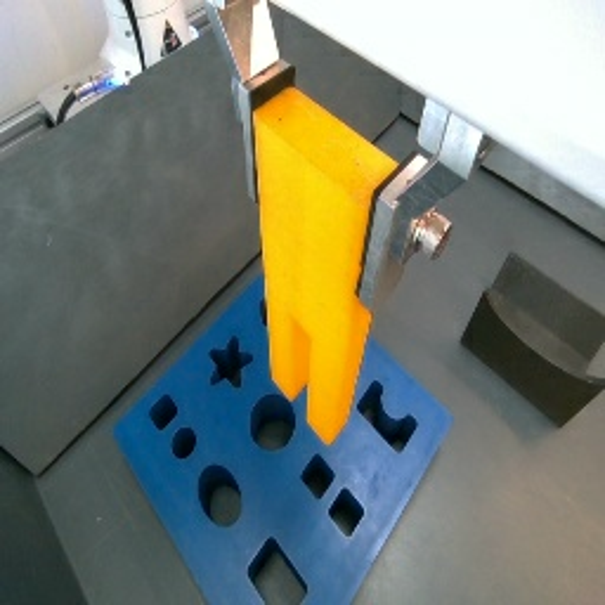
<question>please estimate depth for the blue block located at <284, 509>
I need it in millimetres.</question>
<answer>Around 311 millimetres</answer>
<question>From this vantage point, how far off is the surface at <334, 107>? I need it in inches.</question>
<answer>Around 21.6 inches</answer>
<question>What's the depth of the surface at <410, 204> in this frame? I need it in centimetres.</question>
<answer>Around 10.7 centimetres</answer>
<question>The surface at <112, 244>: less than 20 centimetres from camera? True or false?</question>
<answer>False</answer>
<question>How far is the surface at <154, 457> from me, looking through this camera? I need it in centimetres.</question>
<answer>Around 33.3 centimetres</answer>
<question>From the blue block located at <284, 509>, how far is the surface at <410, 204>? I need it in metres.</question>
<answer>Around 0.257 metres</answer>
